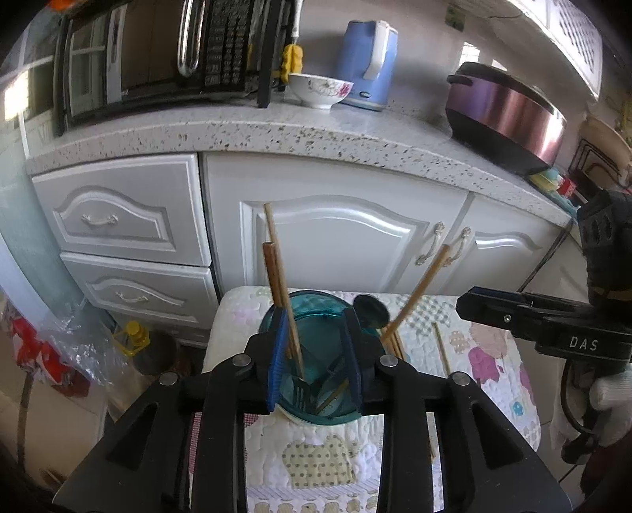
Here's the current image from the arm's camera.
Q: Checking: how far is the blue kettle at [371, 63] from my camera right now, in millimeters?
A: 382
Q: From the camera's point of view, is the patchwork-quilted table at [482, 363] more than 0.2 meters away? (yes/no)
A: yes
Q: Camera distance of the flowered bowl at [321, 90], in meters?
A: 0.339
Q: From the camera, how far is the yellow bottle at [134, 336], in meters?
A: 0.434
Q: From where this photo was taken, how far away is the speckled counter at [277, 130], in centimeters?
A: 26.5
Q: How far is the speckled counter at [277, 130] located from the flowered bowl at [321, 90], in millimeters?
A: 158
